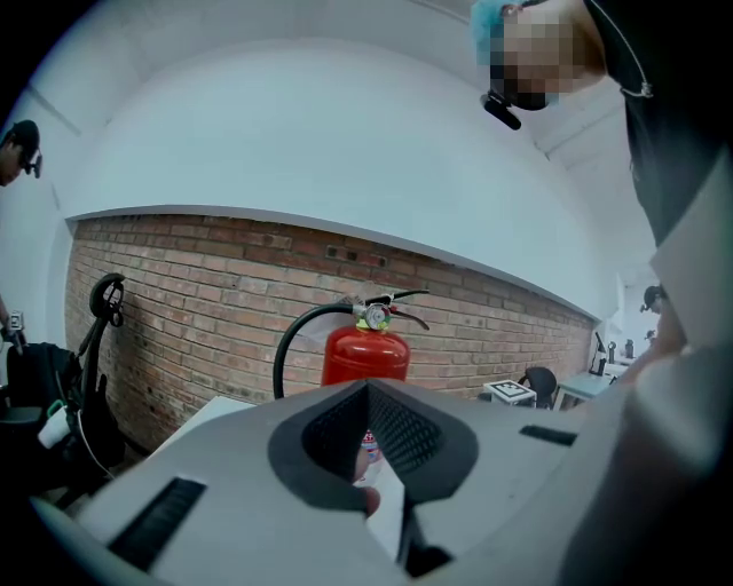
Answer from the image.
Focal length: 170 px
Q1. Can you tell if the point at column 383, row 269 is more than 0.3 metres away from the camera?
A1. yep

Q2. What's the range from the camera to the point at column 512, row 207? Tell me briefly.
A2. Looks like 0.643 metres.

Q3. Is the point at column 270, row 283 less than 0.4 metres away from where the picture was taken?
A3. nope

